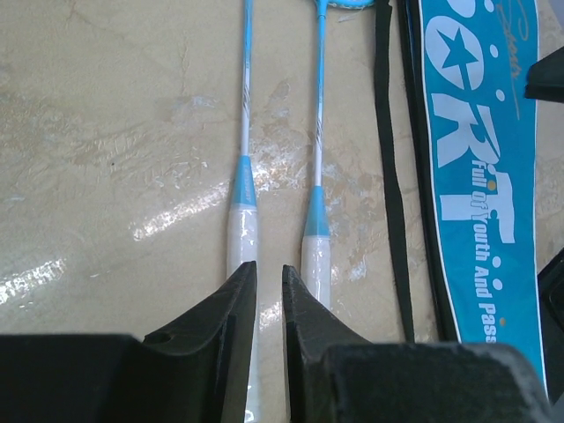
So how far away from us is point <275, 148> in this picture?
roughly 32.0 cm
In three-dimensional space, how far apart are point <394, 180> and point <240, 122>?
roughly 17.2 cm
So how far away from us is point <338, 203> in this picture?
roughly 33.6 cm
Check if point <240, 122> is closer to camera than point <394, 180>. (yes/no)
yes
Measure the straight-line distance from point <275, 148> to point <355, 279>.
roughly 14.6 cm
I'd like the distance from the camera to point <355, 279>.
roughly 32.9 cm
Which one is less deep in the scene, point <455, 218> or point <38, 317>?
point <38, 317>
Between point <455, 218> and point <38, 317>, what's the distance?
roughly 38.1 cm
